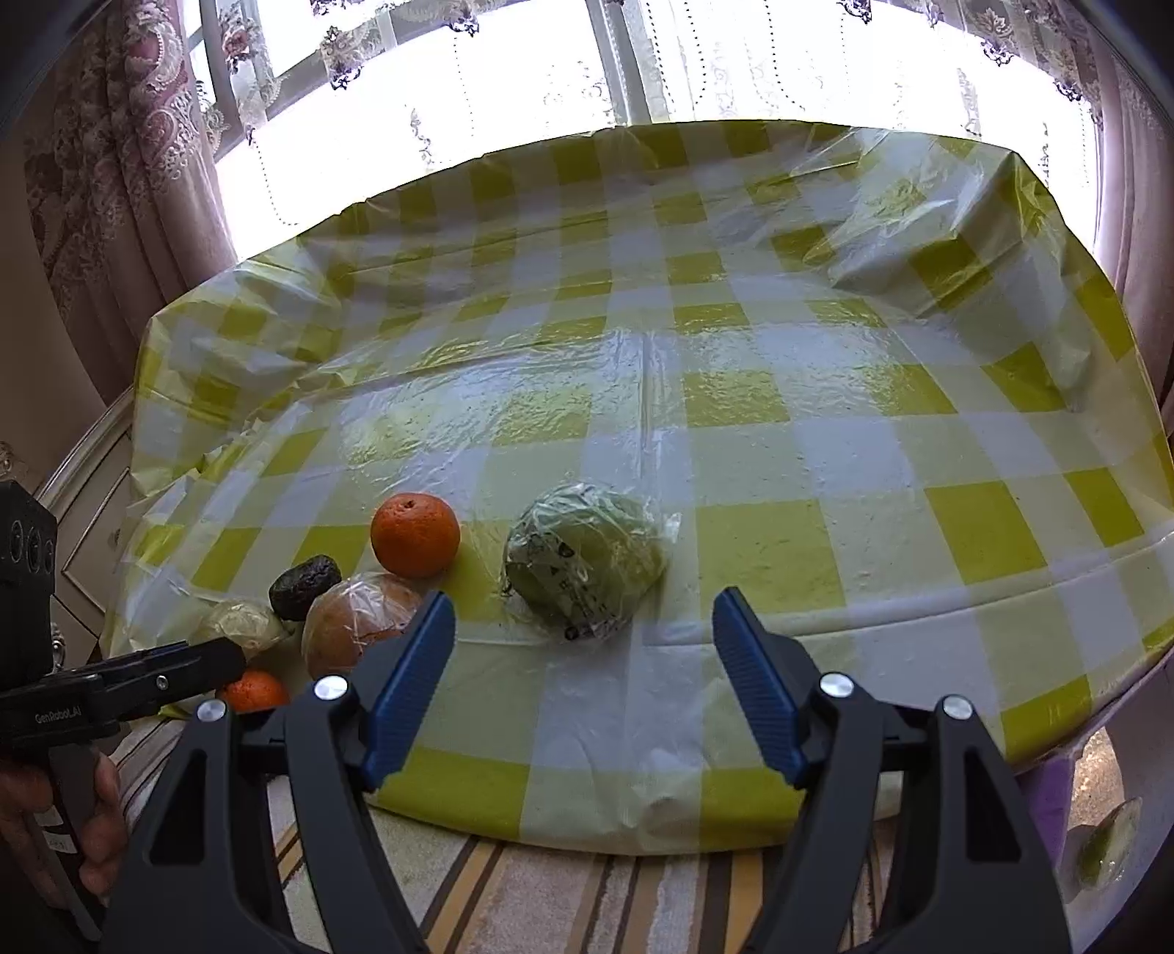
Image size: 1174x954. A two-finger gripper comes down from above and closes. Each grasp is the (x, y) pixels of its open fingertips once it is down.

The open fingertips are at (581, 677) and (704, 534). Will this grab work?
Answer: No

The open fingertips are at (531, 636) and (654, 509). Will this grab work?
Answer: Yes

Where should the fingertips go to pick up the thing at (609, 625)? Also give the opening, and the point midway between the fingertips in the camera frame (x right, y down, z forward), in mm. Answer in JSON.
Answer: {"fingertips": [[492, 600], [686, 534]], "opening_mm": 80, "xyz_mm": [1, 33, 173]}

